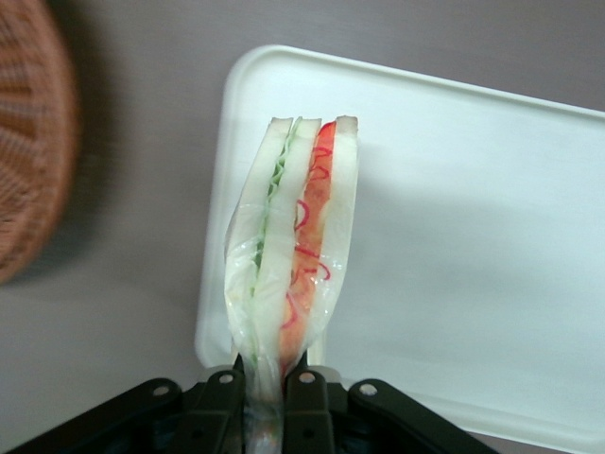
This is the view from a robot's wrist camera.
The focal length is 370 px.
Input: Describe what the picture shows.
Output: A black gripper holds a plastic-wrapped sandwich over a white tray on a grey surface, with part of a brown woven basket at the left.
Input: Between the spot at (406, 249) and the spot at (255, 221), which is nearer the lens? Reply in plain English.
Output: Of the spot at (255, 221) and the spot at (406, 249), the shallower in depth is the spot at (255, 221).
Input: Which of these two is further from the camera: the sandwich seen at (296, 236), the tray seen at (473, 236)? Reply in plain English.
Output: When the sandwich seen at (296, 236) and the tray seen at (473, 236) are compared by camera distance, the farther is the tray.
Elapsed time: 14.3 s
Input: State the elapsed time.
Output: 14.3 s
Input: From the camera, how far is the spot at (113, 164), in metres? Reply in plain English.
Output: The camera sees the spot at (113, 164) at a depth of 0.276 m.
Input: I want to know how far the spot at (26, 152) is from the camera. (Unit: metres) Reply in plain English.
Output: The distance from the camera to the spot at (26, 152) is 0.264 m.
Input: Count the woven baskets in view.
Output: There is one woven basket.
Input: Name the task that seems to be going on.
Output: Picking or placing a wrapped sandwich
